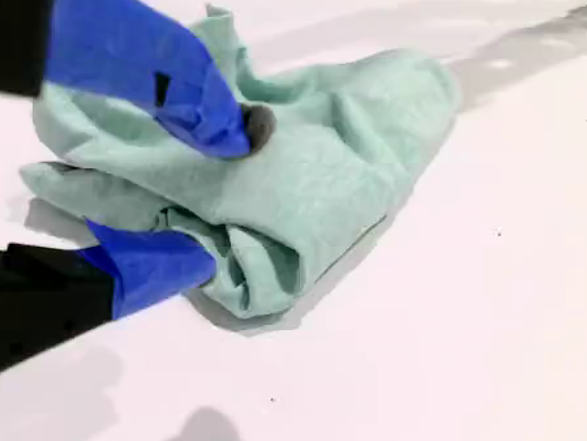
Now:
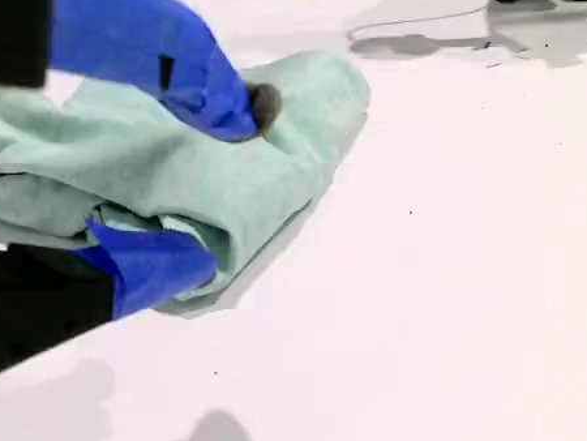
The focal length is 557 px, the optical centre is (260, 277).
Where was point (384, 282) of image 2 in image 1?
[464, 311]
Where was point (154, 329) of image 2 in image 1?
[207, 344]
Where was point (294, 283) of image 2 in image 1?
[362, 304]
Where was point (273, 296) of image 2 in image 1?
[339, 317]
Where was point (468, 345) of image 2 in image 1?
[562, 394]
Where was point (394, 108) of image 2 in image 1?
[484, 116]
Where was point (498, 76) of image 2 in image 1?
out of view
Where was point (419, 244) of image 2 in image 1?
[506, 271]
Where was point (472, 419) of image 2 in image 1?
out of view
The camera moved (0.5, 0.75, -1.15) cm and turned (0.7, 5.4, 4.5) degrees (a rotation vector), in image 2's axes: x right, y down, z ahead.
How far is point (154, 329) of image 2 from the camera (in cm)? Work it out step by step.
In image 1: (207, 344)
Lens distortion: too large to triangulate
Depth by eye ≈ 18.4 cm
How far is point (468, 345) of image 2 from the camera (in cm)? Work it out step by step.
In image 1: (562, 394)
Lens distortion: too large to triangulate
Depth by eye ≈ 16.5 cm
